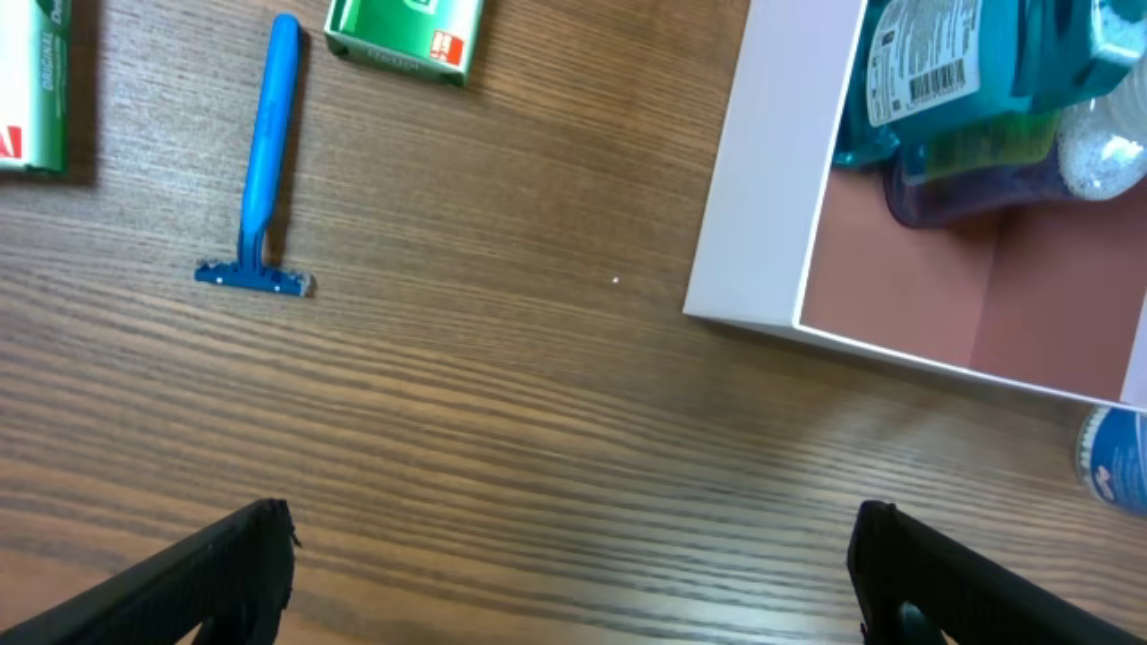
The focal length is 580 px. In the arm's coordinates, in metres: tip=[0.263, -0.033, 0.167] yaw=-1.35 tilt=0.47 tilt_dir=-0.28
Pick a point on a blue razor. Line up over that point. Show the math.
Blue razor: pixel (244, 275)
Where the gripper would land: (479, 376)
Gap right in the picture ≈ -0.096 m
Gap up in the picture ≈ 0.045 m
Picture right, in the arm's axes = (cos(yaw), sin(yaw)) = (cos(-1.35), sin(-1.35)) = (0.219, -0.976)
Picture up, in the arm's axes = (-sin(yaw), cos(yaw)) = (0.976, 0.219)
Move = gap right × picture right + gap up × picture up = -0.096 × (0.219, -0.976) + 0.045 × (0.976, 0.219) = (0.023, 0.104) m
New position = tip + move = (0.263, -0.033) + (0.023, 0.104) = (0.286, 0.071) m
Distance to move = √(0.023² + 0.104²) = 0.107 m
Lined up before moving (within 0.02 m)? 0.107 ≥ 0.02, so no
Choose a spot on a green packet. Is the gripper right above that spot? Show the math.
Green packet: pixel (38, 140)
Where the gripper would land: (479, 376)
Gap right in the picture ≈ -0.160 m
Gap up in the picture ≈ 0.092 m
Picture right, in the arm's axes = (cos(yaw), sin(yaw)) = (cos(-1.35), sin(-1.35)) = (0.219, -0.976)
Picture up, in the arm's axes = (-sin(yaw), cos(yaw)) = (0.976, 0.219)
Move = gap right × picture right + gap up × picture up = -0.160 × (0.219, -0.976) + 0.092 × (0.976, 0.219) = (0.055, 0.176) m
New position = tip + move = (0.263, -0.033) + (0.055, 0.176) = (0.318, 0.143) m
Distance to move = √(0.055² + 0.176²) = 0.184 m
Lined up (within 0.02 m)? 0.184 ≥ 0.02, so no
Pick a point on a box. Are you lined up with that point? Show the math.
Box: pixel (413, 36)
Where the gripper would land: (479, 376)
Gap right in the picture ≈ -0.029 m
Gap up in the picture ≈ 0.141 m
Picture right, in the arm's axes = (cos(yaw), sin(yaw)) = (cos(-1.35), sin(-1.35)) = (0.219, -0.976)
Picture up, in the arm's axes = (-sin(yaw), cos(yaw)) = (0.976, 0.219)
Move = gap right × picture right + gap up × picture up = -0.029 × (0.219, -0.976) + 0.141 × (0.976, 0.219) = (0.131, 0.059) m
New position = tip + move = (0.263, -0.033) + (0.131, 0.059) = (0.394, 0.026) m
Distance to move = √(0.131² + 0.059²) = 0.144 m
Lined up (within 0.02 m)? 0.144 ≥ 0.02, so no
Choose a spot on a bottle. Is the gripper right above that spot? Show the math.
Bottle: pixel (1065, 154)
Where the gripper would land: (479, 376)
Gap right in the picture ≈ 0.220 m
Gap up in the picture ≈ 0.095 m
Picture right, in the arm's axes = (cos(yaw), sin(yaw)) = (cos(-1.35), sin(-1.35)) = (0.219, -0.976)
Picture up, in the arm's axes = (-sin(yaw), cos(yaw)) = (0.976, 0.219)
Move = gap right × picture right + gap up × picture up = 0.220 × (0.219, -0.976) + 0.095 × (0.976, 0.219) = (0.141, -0.194) m
New position = tip + move = (0.263, -0.033) + (0.141, -0.194) = (0.404, -0.227) m
Distance to move = √(0.141² + (-0.194)²) = 0.240 m
Lined up (within 0.02 m)? 0.240 ≥ 0.02, so no
